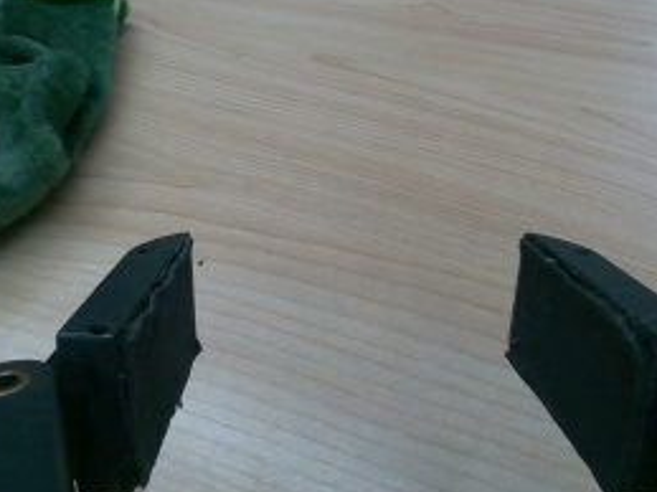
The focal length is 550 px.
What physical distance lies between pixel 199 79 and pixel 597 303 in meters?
0.207

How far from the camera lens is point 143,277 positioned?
3.23 inches

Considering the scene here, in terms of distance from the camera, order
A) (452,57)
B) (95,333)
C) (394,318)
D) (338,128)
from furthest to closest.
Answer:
(452,57), (338,128), (394,318), (95,333)

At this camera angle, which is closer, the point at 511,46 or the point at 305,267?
the point at 305,267

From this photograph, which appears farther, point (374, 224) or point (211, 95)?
point (211, 95)

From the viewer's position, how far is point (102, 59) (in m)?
0.222

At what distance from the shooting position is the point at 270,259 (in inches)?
7.19

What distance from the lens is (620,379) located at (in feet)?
0.242

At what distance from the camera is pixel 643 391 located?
0.070 m

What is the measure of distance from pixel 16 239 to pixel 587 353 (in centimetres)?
18.4

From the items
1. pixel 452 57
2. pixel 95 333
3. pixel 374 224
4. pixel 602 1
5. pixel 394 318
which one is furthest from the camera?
pixel 602 1

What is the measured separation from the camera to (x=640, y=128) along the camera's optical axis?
21.8 centimetres

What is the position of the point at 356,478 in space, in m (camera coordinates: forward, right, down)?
(0.141, 0.007, 0.059)

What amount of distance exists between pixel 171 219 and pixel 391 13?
15.7cm

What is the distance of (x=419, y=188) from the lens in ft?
0.657

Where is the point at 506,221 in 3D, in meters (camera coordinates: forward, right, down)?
(0.190, 0.060, -0.008)

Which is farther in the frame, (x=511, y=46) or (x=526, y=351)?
(x=511, y=46)

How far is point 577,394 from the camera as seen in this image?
0.084 metres

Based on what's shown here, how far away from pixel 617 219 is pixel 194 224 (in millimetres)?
146

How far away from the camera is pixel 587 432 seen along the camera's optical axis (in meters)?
0.082

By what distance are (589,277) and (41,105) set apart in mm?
173

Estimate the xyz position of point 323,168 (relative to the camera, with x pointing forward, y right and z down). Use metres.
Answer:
(0.208, -0.002, -0.029)

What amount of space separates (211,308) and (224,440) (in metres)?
0.042
